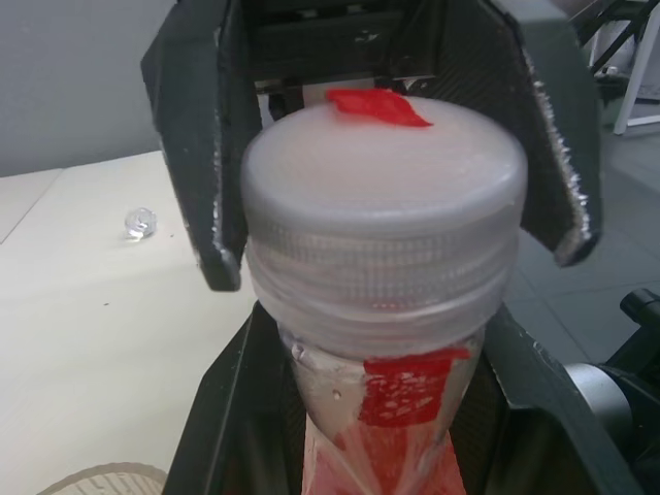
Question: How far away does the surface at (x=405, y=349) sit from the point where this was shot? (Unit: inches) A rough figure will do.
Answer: About 2 in

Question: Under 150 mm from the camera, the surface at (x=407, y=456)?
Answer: Yes

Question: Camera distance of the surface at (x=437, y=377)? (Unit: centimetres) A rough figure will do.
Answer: About 6 cm

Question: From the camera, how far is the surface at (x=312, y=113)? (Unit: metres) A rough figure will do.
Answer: About 0.06 m

